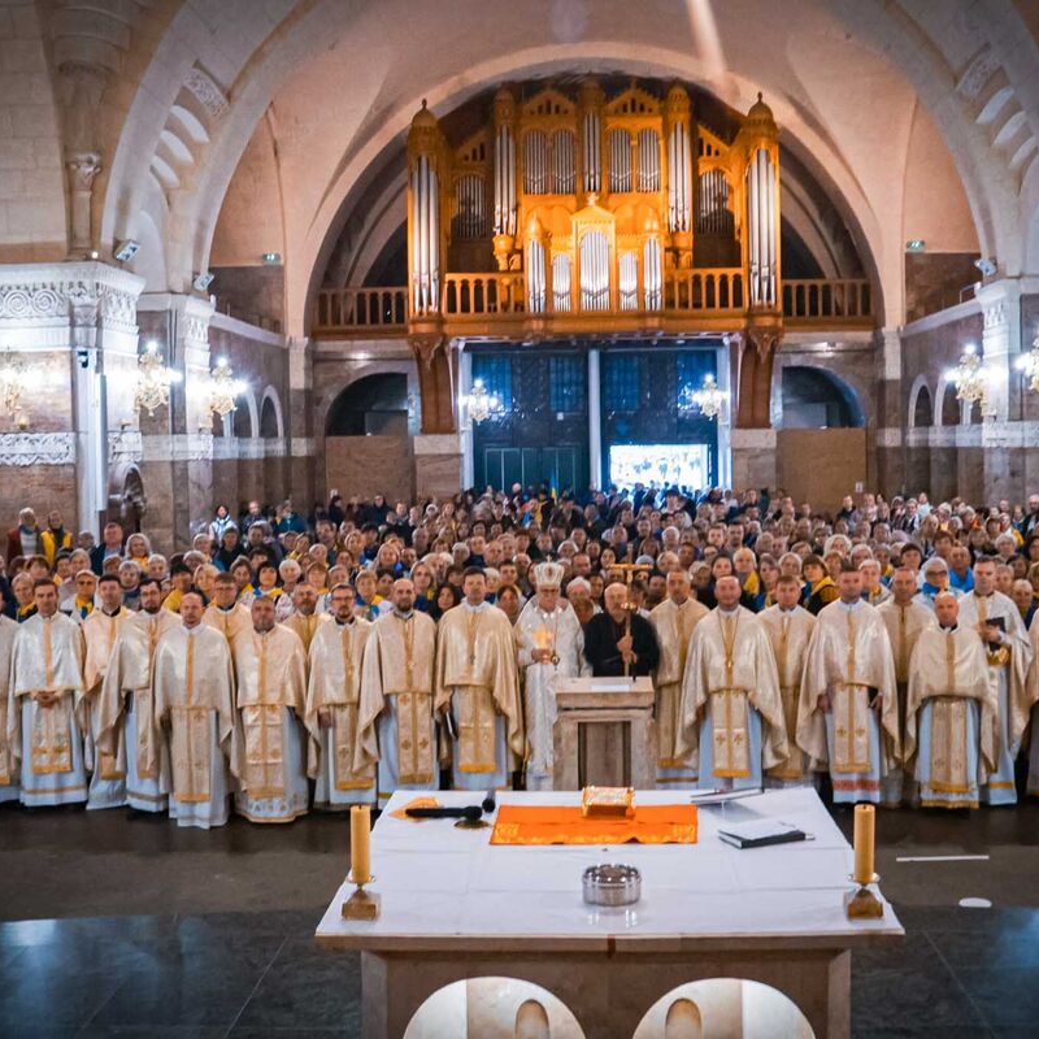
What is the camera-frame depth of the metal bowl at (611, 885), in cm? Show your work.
Edges: (581, 885), (641, 885)
Physical size across the view: about 18.8 cm
Size in the image = 641 - 581 = 60 px
Focal length: about 1290 px
Distance from the camera = focal length * physical size / size in the image = 1290 * 18.8 / 60 = 404.2 cm
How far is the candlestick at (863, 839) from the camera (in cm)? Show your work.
Edges: (864, 803), (864, 885)
Physical size across the view: about 25.3 cm
Size in the image = 885 - 803 = 82 px
Distance from the camera = focal length * physical size / size in the image = 1290 * 25.3 / 82 = 398.0 cm
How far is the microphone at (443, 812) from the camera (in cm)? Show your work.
Edges: (404, 810), (492, 805)
Physical size across the view: about 34.7 cm
Size in the image = sqrt((492 - 404)^2 + (810 - 805)^2) = 88 px
Distance from the camera = focal length * physical size / size in the image = 1290 * 34.7 / 88 = 508.7 cm
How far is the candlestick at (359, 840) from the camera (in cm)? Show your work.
Edges: (361, 804), (360, 887)
Physical size across the view: about 25.9 cm
Size in the image = sqrt((361 - 360)^2 + (887 - 804)^2) = 83 px
Distance from the camera = focal length * physical size / size in the image = 1290 * 25.9 / 83 = 402.5 cm
